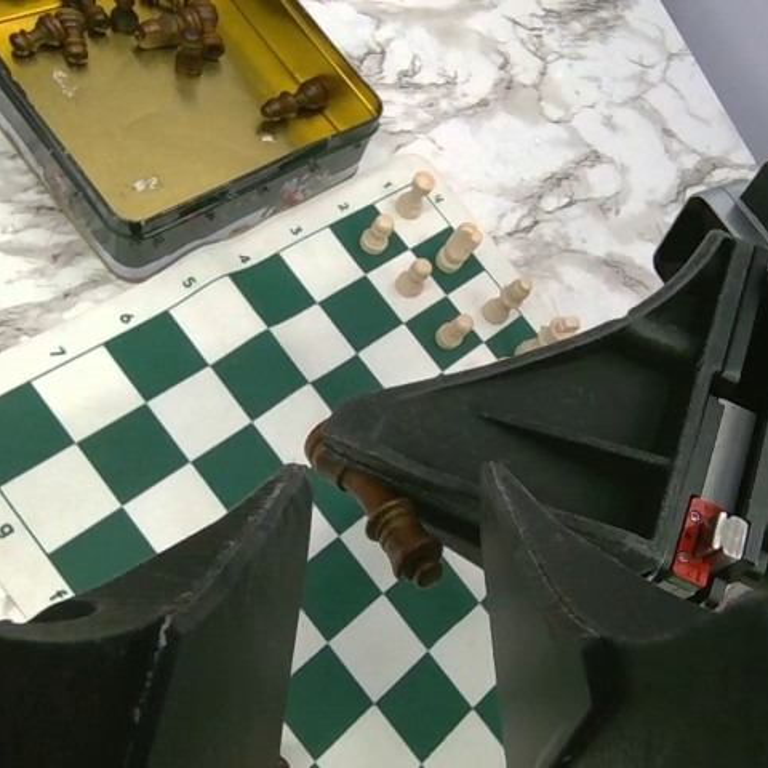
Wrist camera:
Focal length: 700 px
- left or right for the green-and-white checkered board near (84,447)
(1) right
(2) left
- 2
- How far is the shallow rectangular gold metal tin near (159,159) displaced sideways from the gripper fingers?
(1) 14.2 centimetres to the right
(2) 14.2 centimetres to the left
- 2
- how far ahead along the gripper direction is the dark pawn near (295,103)
(1) 5.8 centimetres
(2) 32.6 centimetres
(3) 10.3 centimetres
(4) 18.3 centimetres
- 2
- What side-to-side motion aligns the claw with the dark pawn near (295,103)?
(1) 7.1 centimetres to the left
(2) 7.1 centimetres to the right
- 1
